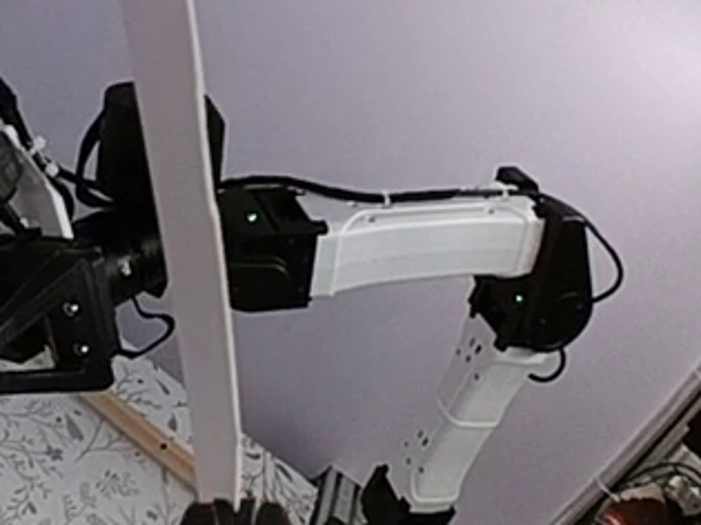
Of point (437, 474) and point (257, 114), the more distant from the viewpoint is point (257, 114).
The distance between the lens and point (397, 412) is 0.94 metres.
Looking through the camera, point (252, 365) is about 0.93 metres away.
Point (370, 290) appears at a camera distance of 0.90 metres.
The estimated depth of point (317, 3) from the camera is 0.84 metres.
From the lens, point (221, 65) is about 0.86 metres away.
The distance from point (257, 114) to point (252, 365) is 0.31 metres.
